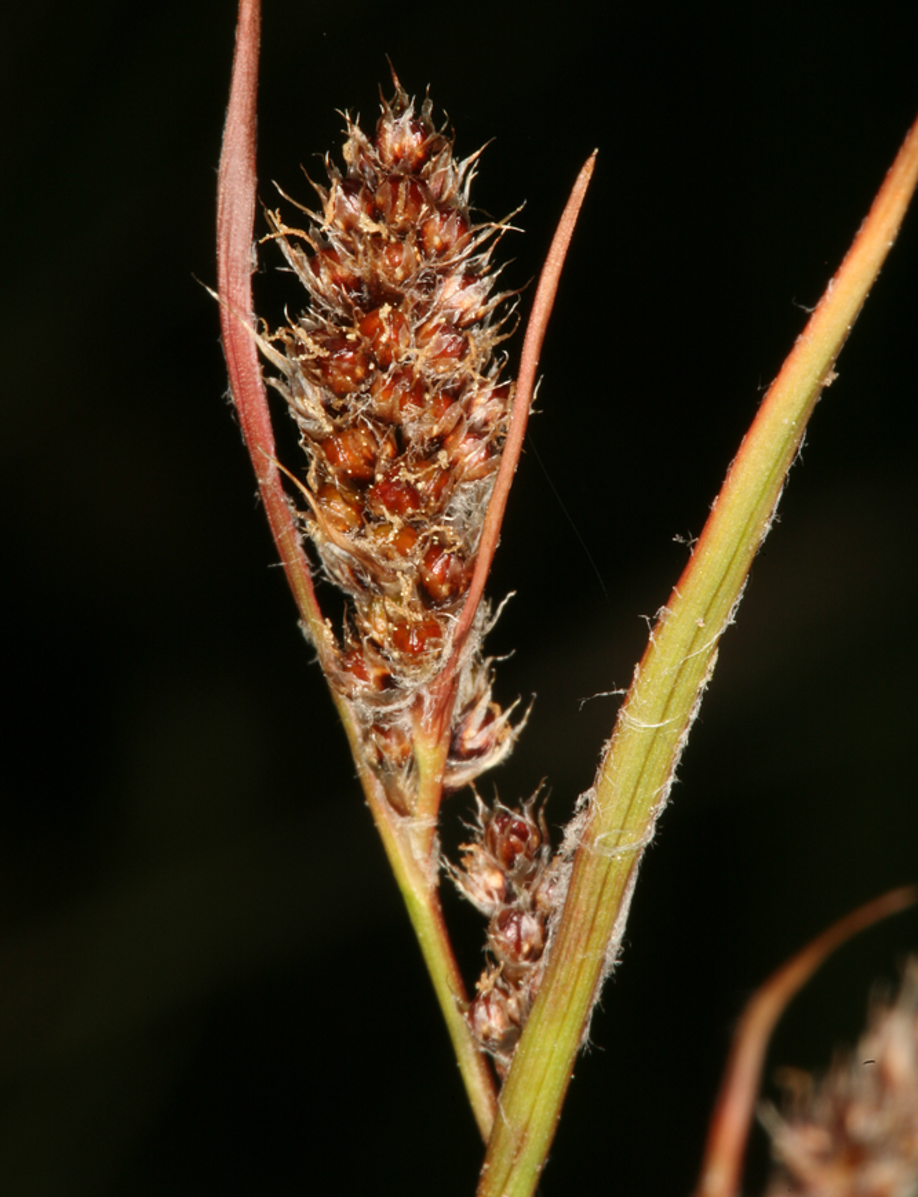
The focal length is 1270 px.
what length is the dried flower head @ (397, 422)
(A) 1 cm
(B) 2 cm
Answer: B
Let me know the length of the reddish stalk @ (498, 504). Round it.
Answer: 2 cm
